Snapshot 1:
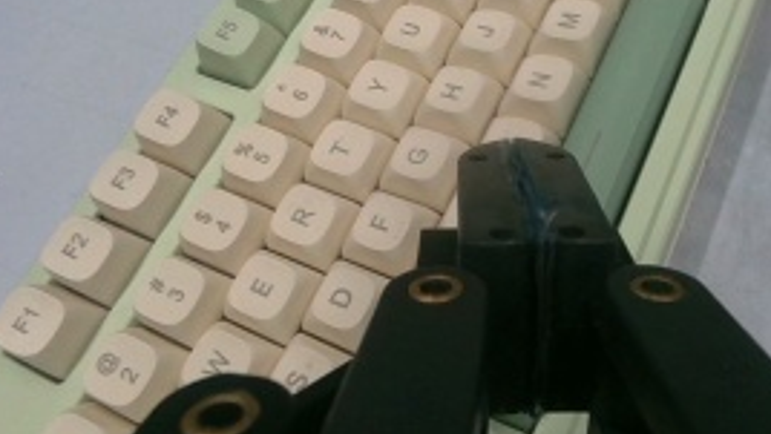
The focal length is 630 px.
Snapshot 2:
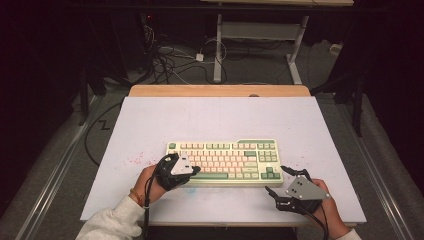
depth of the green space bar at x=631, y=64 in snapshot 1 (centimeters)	15
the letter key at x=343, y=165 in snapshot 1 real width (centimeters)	2
